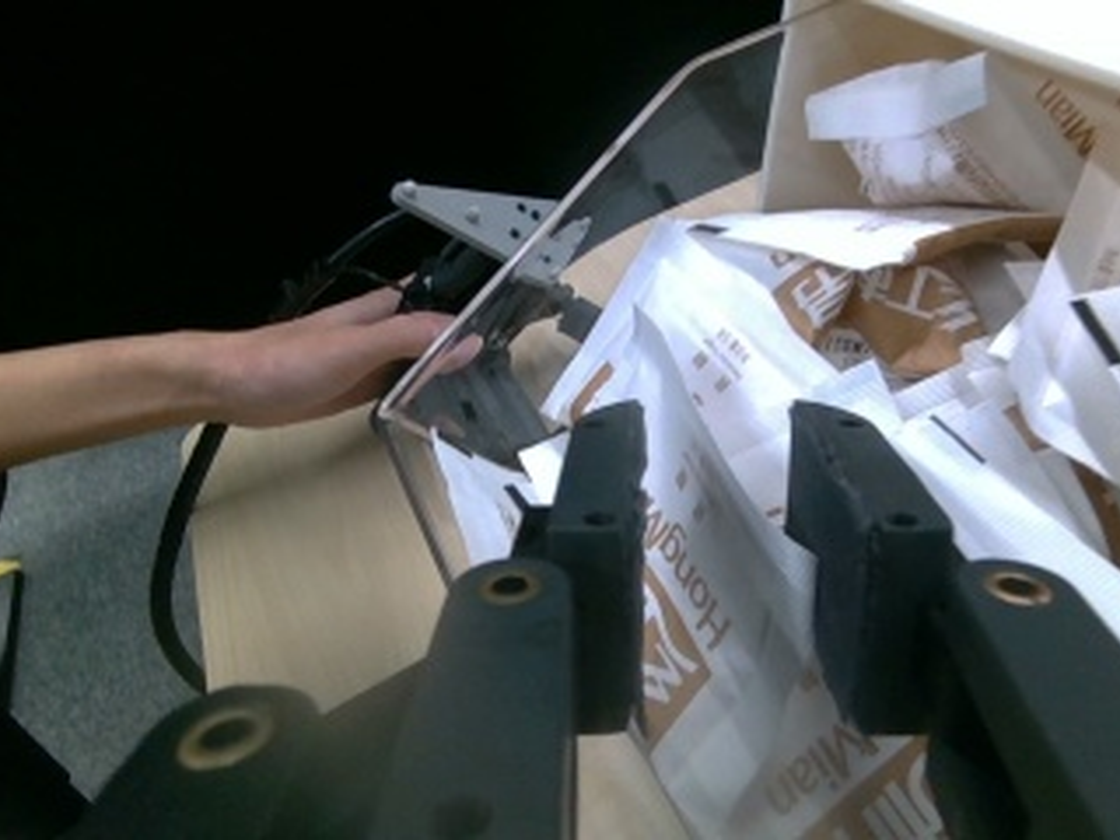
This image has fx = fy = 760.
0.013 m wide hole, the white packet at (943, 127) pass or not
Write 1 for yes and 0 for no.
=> 0
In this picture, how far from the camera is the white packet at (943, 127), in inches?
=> 5.3 in
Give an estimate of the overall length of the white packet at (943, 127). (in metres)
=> 0.049 m
